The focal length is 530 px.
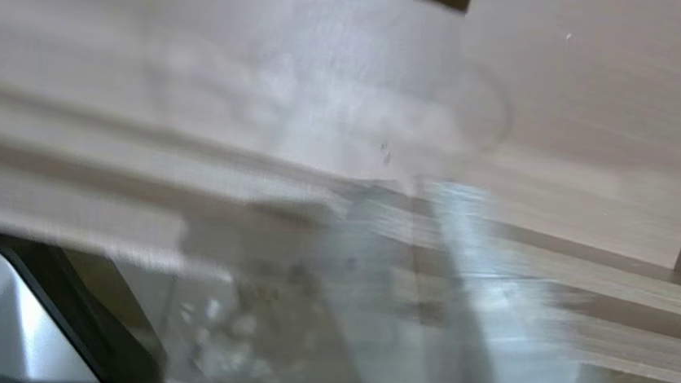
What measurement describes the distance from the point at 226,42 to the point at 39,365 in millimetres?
297

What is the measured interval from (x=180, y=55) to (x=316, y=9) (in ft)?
0.34

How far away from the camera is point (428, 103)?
0.40 m

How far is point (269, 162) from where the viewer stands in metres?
0.39

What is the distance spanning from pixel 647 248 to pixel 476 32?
8.75 inches

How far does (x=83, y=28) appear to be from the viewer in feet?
1.25

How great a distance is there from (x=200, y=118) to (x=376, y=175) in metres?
0.14

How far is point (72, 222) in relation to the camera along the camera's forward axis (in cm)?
20.9

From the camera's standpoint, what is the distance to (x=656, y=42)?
0.40m

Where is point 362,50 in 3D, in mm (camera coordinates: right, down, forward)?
(17, -103, 393)

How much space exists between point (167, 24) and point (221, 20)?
0.125ft

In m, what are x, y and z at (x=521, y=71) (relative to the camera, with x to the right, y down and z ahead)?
(0.138, -0.091, 0.400)

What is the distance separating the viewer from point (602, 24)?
1.316ft

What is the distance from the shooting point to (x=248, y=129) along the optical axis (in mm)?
391

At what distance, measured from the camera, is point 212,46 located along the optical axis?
1.268ft

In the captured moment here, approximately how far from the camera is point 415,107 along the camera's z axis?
39.7cm

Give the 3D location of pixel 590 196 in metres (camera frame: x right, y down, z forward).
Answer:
(0.200, 0.004, 0.409)

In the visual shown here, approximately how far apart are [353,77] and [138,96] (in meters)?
0.15
